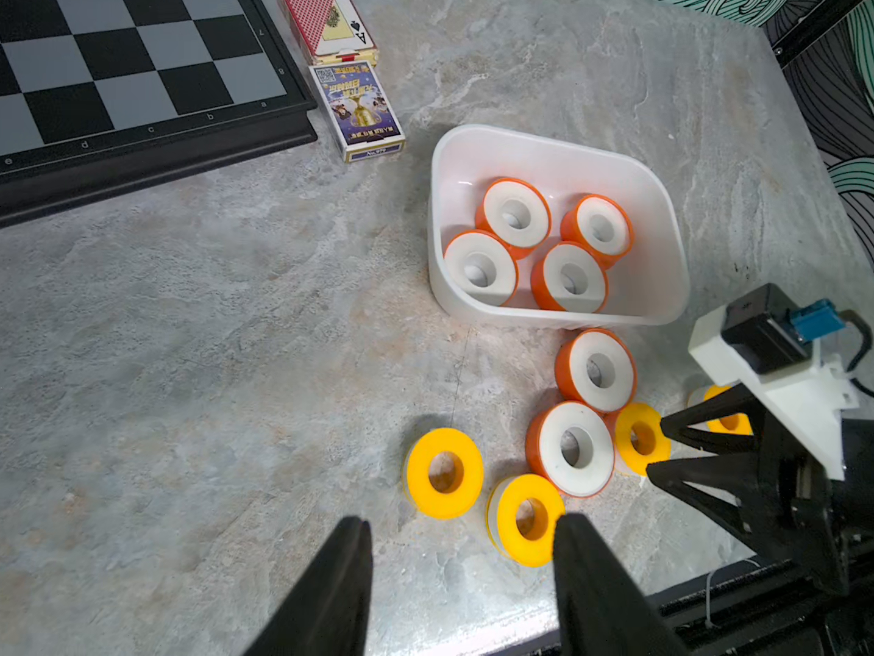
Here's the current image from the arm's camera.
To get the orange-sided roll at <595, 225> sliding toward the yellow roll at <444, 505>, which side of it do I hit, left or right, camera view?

right

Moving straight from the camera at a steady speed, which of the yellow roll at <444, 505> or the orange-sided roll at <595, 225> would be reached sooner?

the yellow roll

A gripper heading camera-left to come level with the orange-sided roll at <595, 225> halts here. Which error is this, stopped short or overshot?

overshot

